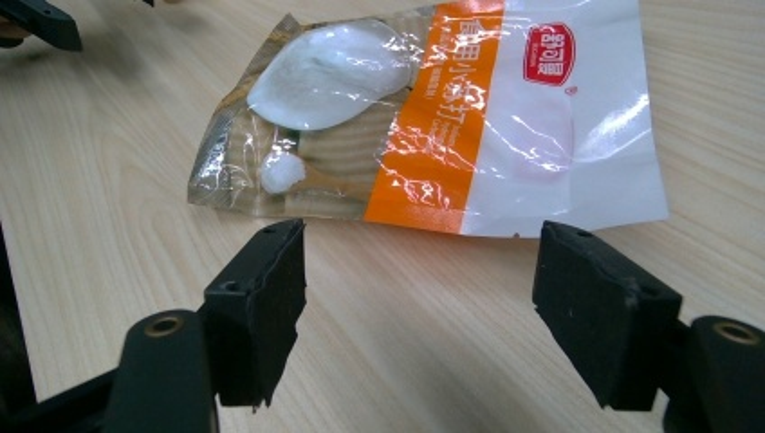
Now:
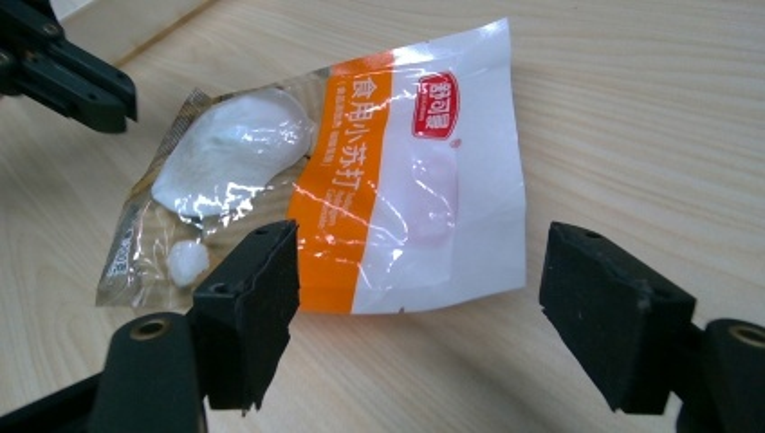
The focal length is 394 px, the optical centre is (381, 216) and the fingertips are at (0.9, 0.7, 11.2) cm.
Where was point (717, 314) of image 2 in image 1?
out of view
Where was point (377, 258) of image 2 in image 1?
[487, 187]
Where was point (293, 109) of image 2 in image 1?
[394, 42]
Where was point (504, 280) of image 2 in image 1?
[635, 214]
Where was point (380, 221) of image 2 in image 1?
[488, 155]
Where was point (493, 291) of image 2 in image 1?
[625, 222]
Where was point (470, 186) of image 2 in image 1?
[587, 131]
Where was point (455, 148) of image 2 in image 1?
[571, 95]
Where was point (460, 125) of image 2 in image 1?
[576, 74]
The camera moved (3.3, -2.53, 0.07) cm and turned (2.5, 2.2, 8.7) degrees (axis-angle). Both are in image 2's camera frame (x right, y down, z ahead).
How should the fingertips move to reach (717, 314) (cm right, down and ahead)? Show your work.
Same point in image 1: out of view, so can't triangulate
Estimated depth ≈ 12.6 cm
Right of the camera ≈ 10.9 cm
Down from the camera ≈ 3.2 cm
From the fingertips = (right, down, depth) - fingertips = (10.9, 3.2, 12.6) - (0.9, 0.7, 11.2) = (10.0, 2.5, 1.4) cm
Is that point where the fingertips would close? no
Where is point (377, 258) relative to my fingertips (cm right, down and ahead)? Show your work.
Same point in image 1: (487, 187)
Lens distortion: small
Without the rotation = (487, 187) rotated by (-2.5, -2.2, -8.7) degrees = (466, 190)
Shift in x = 466 - 377 = 89 px
Pixels from centre = 466 - 381 = 85 px
Depth = (focal length × move right - pixels from centre × move ahead) / shift = (394 × 3.3 - 85 × 0.07) / 89 = (1300.2 - 5.95) / 89 = 1294.25 / 89 = 14.5 cm
Right of the camera = (x - centre x) × depth / focal length = (377 - 381) × 14.5 / 394 = -0.1 cm
Down from the camera = (y - centre y) × depth / focal length = (258 - 216) × 14.5 / 394 = 1.5 cm
From the fingertips = (right, down, depth) - fingertips = (-0.1, 1.5, 14.5) - (0.9, 0.7, 11.2) = (-1.0, 0.8, 3.3) cm
Is that point where the fingertips would close? no
